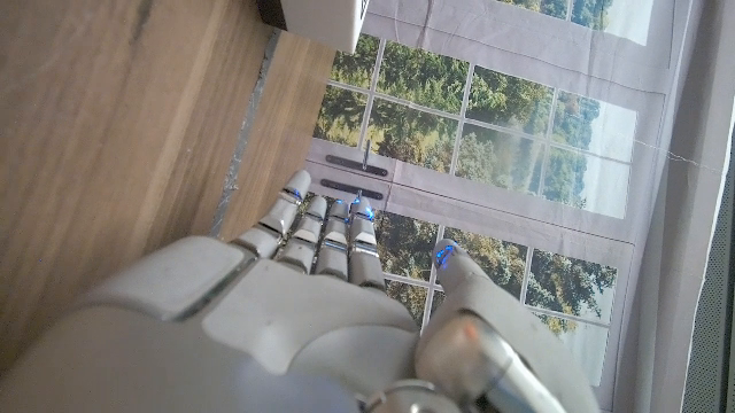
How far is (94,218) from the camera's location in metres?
0.116

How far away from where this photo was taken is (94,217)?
0.116 m

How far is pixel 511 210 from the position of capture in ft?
1.750

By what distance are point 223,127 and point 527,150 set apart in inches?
22.31

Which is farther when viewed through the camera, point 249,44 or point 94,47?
point 249,44

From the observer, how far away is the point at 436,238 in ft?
1.686

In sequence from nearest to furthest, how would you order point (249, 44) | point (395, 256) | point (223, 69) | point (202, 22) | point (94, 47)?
point (94, 47), point (202, 22), point (223, 69), point (249, 44), point (395, 256)

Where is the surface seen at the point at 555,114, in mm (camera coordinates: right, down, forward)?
(396, -202, 555)

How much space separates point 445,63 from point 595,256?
0.493 meters

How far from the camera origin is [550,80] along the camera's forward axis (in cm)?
55.8

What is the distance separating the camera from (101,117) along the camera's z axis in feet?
0.357

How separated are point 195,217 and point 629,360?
805 mm

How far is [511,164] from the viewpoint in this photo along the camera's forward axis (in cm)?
53.9

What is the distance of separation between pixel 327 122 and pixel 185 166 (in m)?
0.370

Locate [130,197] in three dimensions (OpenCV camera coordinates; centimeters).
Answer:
(-12.4, -0.8, 13.2)

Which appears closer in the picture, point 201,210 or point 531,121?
point 201,210

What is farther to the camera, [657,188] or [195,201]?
[657,188]

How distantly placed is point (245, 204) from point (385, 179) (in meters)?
0.290

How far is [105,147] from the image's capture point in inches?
4.46

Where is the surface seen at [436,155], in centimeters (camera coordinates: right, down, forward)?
(13.3, -11.4, 52.6)

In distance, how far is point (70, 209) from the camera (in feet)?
0.346

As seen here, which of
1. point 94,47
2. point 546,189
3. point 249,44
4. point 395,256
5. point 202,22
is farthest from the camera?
point 546,189

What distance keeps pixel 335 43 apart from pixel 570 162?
0.566m
